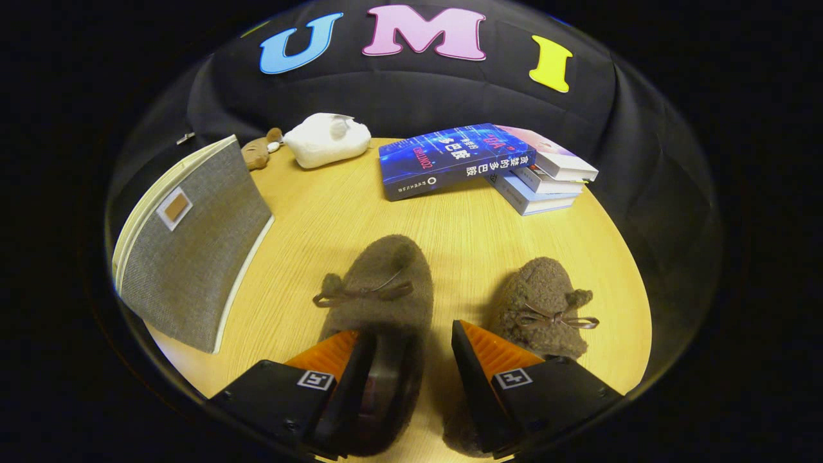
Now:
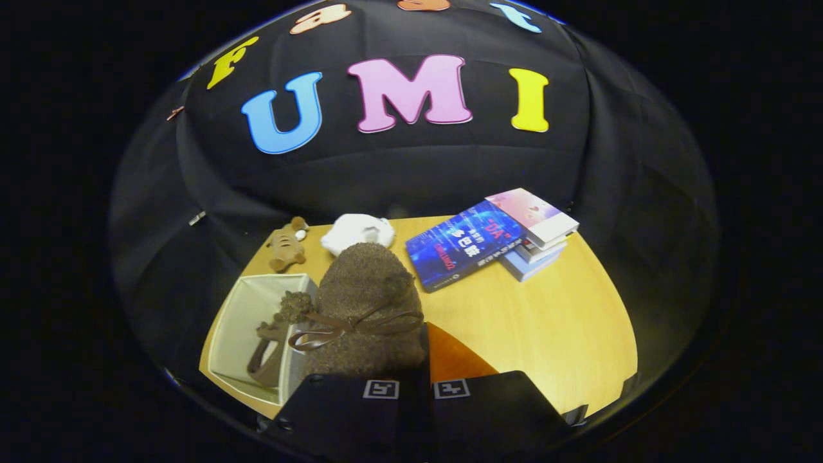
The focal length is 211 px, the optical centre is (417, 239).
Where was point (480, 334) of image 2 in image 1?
[452, 267]
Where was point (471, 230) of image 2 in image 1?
[464, 139]
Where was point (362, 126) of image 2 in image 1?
[367, 50]
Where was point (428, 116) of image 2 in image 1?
[438, 49]
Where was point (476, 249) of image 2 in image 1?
[465, 153]
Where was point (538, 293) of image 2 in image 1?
[544, 232]
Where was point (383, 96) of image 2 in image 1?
[395, 29]
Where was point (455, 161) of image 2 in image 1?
[461, 92]
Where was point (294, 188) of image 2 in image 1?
[282, 107]
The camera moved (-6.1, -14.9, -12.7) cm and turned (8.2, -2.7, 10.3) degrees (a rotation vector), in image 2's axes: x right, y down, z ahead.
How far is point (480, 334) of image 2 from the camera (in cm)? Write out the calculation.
Same point in image 1: (452, 267)
Lens distortion: too large to triangulate
Estimated depth ~ 35.9 cm
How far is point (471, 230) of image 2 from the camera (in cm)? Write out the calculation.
Same point in image 1: (464, 139)
Lens distortion: too large to triangulate
Estimated depth ~ 50.0 cm
